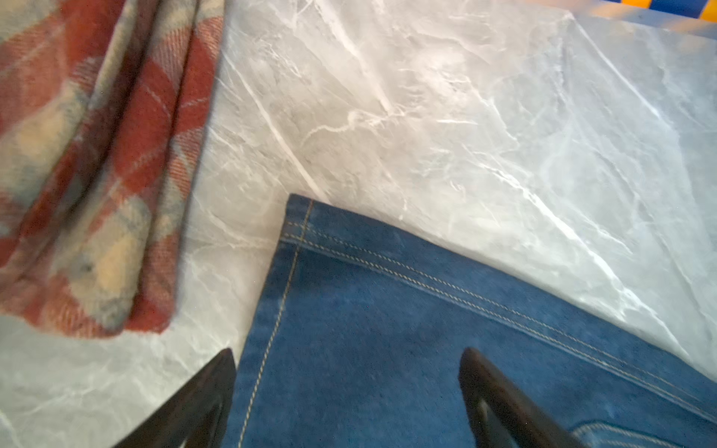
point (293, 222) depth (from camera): 148 mm
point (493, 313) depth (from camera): 159 mm
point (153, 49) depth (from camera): 131 mm
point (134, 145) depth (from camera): 124 mm
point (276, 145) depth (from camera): 158 mm
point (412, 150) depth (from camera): 168 mm
